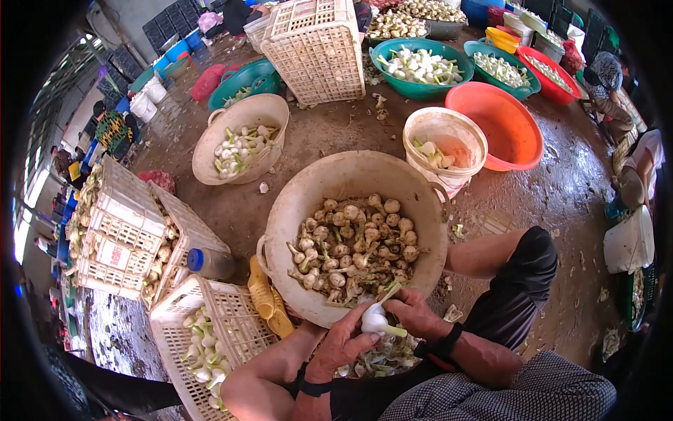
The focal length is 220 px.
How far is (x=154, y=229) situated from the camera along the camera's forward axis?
0.495 meters

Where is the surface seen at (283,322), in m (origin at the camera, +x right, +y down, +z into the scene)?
(-0.211, 0.372, 0.678)

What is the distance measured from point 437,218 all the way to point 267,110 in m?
0.968

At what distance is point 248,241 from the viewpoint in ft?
2.703

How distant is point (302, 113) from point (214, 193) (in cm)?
62.2

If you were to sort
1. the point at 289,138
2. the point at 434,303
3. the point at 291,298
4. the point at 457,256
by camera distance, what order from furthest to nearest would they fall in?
the point at 289,138
the point at 434,303
the point at 291,298
the point at 457,256

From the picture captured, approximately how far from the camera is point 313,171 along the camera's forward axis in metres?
0.702

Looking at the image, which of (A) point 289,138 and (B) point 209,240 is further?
(A) point 289,138

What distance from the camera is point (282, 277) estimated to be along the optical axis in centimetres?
59.4

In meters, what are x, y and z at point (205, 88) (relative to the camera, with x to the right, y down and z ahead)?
(-1.381, -1.297, 1.550)

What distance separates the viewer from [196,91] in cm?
144.0

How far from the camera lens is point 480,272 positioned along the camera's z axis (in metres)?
0.405

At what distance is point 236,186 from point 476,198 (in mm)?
1045

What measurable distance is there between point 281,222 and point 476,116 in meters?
0.986

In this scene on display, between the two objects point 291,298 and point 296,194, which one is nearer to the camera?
point 291,298

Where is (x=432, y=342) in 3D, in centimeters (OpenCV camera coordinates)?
(16.2, 22.4, 31.4)

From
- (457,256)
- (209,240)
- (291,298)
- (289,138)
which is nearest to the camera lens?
(457,256)

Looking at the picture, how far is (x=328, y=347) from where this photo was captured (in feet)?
1.001

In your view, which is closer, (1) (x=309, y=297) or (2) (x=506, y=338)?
(2) (x=506, y=338)

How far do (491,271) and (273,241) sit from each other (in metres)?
0.592

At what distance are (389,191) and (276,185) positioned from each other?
479 millimetres

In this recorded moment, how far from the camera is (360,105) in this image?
985 millimetres

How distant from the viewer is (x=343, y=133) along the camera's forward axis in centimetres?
94.1
